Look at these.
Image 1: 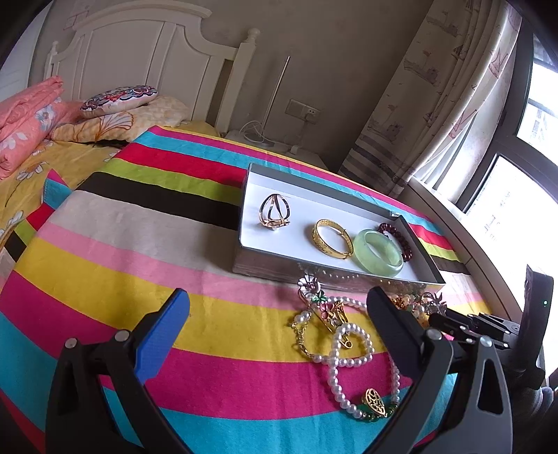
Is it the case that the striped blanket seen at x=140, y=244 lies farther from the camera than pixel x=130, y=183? No.
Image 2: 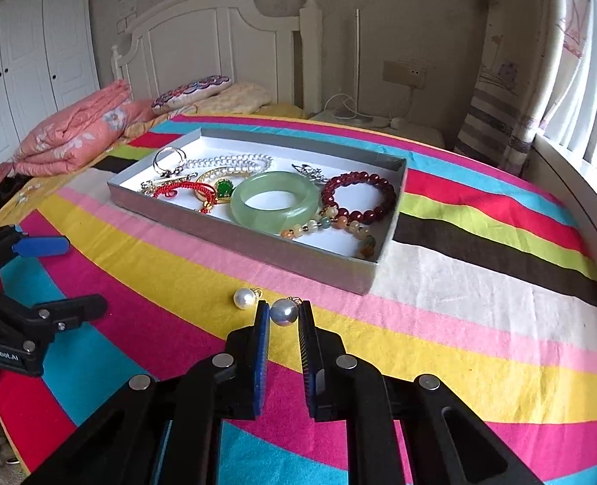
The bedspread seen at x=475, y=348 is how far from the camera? Its depth is about 137 millimeters.
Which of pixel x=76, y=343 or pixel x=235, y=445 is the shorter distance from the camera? Looks like pixel x=235, y=445.
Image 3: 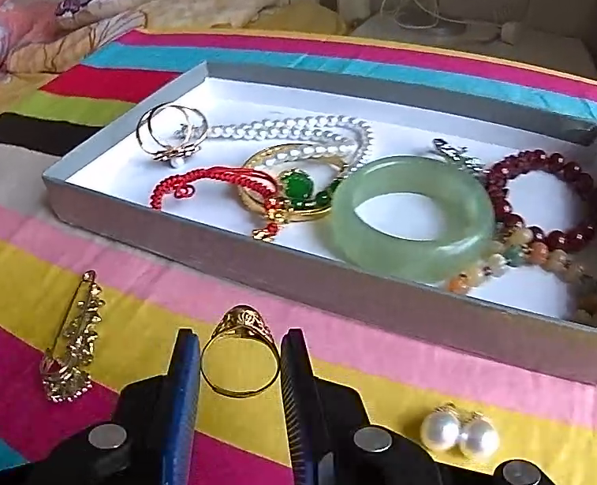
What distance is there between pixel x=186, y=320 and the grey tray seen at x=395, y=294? Straight line: 89 millimeters.
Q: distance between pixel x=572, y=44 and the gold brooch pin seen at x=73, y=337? That's roughly 1090 millimeters.
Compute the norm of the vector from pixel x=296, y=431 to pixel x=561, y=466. 117 millimeters
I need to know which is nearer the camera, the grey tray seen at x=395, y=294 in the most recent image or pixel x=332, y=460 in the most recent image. That would be pixel x=332, y=460 in the most recent image.
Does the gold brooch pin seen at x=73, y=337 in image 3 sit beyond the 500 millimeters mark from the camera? No.
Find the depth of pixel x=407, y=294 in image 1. 225 millimeters, roughly.
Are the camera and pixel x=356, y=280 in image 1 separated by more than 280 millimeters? No.
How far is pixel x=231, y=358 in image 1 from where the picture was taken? Somewhere near 123 millimeters.
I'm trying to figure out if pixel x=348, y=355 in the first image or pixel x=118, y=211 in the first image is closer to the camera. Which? Pixel x=348, y=355 in the first image is in front.
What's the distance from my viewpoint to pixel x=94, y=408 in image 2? I'd estimate 104 millimeters.
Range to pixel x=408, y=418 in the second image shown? The camera is 62 millimeters from pixel x=408, y=418 in the second image shown.
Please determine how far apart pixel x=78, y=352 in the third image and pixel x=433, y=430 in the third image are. It comes to 145 millimeters.
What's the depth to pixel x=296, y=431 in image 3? It's roughly 88 millimeters from the lens.
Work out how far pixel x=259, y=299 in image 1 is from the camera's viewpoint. Estimated at 168 millimeters.
